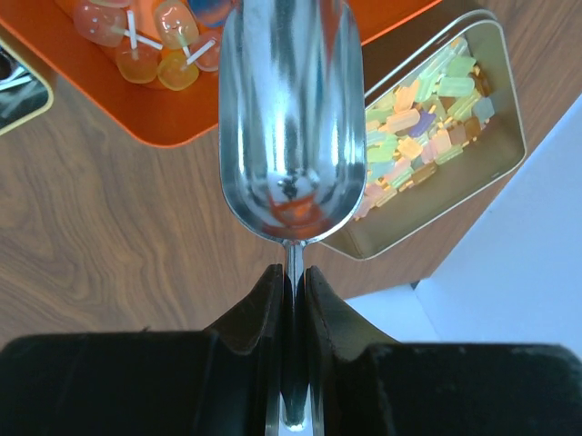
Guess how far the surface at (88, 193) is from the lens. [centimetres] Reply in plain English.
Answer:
In this image, the depth of the surface at (88, 193) is roughly 27.0 centimetres.
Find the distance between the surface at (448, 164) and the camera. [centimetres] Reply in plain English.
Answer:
The camera sees the surface at (448, 164) at a depth of 36.1 centimetres.
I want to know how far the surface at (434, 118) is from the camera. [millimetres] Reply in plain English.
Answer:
The surface at (434, 118) appears at a camera distance of 304 millimetres.
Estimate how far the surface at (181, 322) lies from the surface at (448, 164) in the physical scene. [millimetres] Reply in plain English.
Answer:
The vector from the surface at (448, 164) to the surface at (181, 322) has a length of 399 millimetres.
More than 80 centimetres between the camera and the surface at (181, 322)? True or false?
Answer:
False
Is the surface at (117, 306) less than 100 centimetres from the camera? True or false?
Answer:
True
